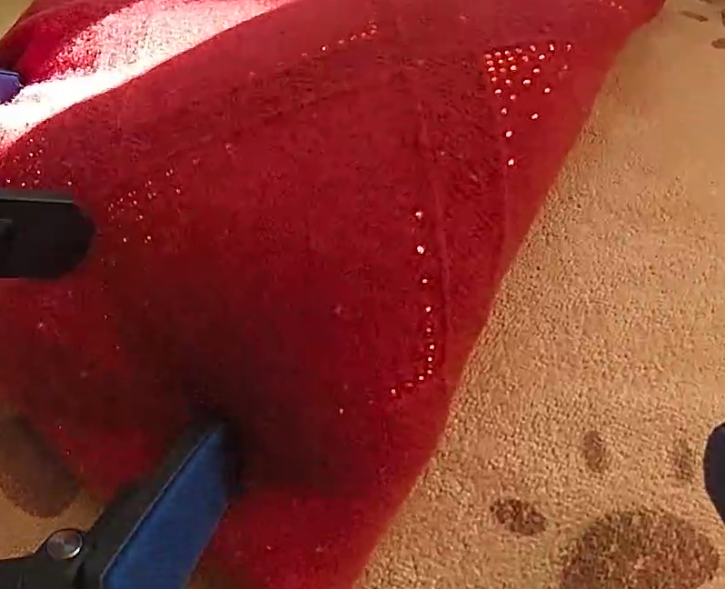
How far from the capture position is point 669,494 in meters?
0.123

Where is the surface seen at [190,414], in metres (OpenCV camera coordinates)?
(-0.038, 0.026, 0.118)

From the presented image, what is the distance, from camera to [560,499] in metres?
0.126

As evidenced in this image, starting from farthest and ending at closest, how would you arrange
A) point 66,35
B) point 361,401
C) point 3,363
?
point 66,35, point 3,363, point 361,401

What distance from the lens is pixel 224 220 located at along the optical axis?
0.370 ft

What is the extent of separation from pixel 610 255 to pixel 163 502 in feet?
0.464

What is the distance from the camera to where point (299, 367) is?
0.361ft

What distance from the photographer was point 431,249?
0.374 feet

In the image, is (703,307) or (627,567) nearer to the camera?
(627,567)

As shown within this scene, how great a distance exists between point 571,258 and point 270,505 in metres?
0.111

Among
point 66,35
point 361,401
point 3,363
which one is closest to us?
point 361,401

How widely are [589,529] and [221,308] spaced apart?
10.0 cm

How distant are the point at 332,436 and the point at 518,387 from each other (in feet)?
0.188

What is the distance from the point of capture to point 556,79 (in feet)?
0.440

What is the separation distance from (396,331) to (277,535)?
0.169 ft

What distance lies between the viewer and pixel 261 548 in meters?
0.112

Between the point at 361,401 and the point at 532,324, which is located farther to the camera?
the point at 532,324

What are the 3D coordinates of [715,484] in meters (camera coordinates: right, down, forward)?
(0.066, 0.039, 0.089)

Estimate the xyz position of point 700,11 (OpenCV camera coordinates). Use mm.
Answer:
(175, -153, 231)

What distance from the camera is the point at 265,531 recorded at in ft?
0.369

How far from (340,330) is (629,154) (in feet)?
0.445

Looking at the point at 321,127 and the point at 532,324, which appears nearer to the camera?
the point at 321,127

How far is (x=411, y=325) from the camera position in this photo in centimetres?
11.2
